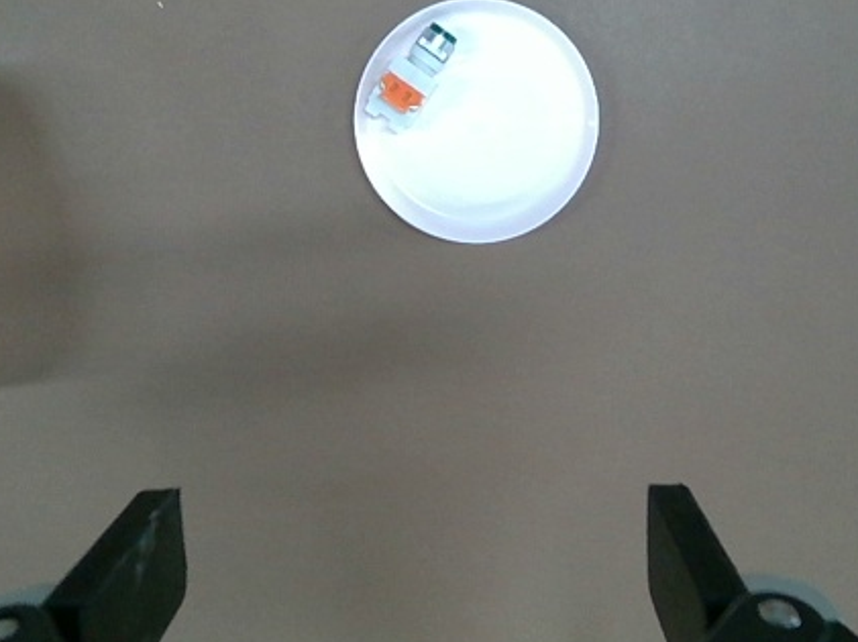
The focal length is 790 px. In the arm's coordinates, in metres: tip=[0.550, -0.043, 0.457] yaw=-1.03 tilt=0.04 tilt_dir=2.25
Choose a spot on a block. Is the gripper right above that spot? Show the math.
Block: at (412, 78)
Going straight down, the gripper lands at: (469, 221)
Gap right in the picture ~ -0.040 m
Gap up in the picture ~ 0.109 m
Picture right, in the arm's axes = (cos(yaw), sin(yaw)) = (cos(-1.03), sin(-1.03)) = (0.515, -0.857)
Picture up, in the arm's axes = (-sin(yaw), cos(yaw)) = (0.857, 0.515)
Move = gap right * picture right + gap up * picture up = -0.040 * (0.515, -0.857) + 0.109 * (0.857, 0.515) = (0.073, 0.090) m
Target = tip + move = (0.550, -0.043) + (0.073, 0.090) = (0.623, 0.047) m
Distance to move = sqrt(0.073**2 + 0.090**2) = 0.116 m
Lined up (within 0.02 m)? 0.116 >= 0.02, so no
